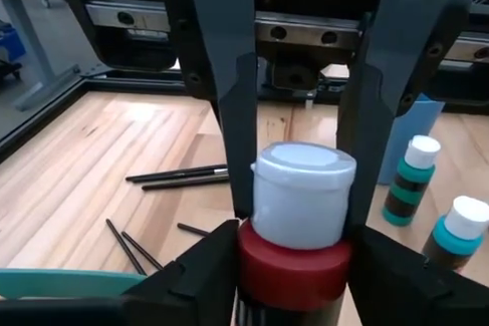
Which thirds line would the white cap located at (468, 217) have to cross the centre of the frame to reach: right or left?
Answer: left
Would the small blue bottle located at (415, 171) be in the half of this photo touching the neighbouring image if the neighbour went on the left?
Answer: no
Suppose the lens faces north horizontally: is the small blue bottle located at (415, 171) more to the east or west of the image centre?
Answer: east
